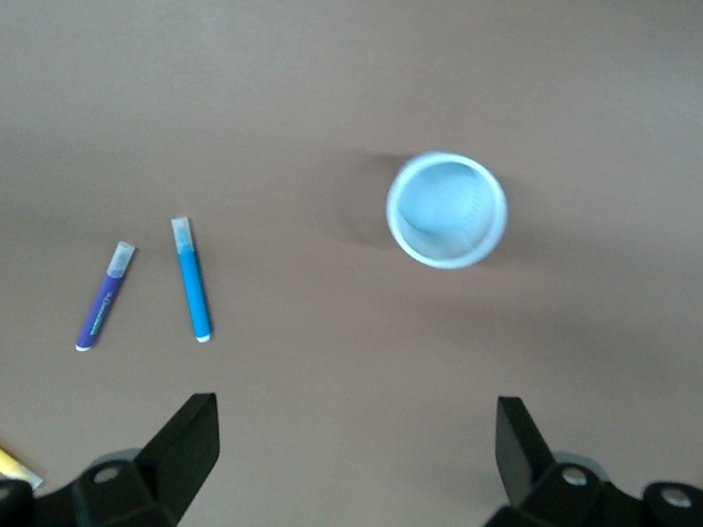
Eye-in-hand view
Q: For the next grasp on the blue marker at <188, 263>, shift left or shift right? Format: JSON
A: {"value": "left"}
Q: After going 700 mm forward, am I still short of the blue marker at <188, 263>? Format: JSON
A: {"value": false}
